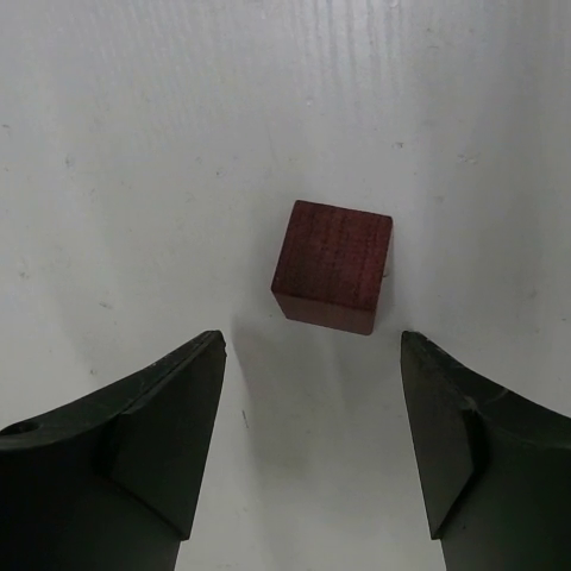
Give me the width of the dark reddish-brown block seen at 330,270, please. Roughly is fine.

3 centimetres

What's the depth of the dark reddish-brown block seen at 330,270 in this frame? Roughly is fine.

13 centimetres

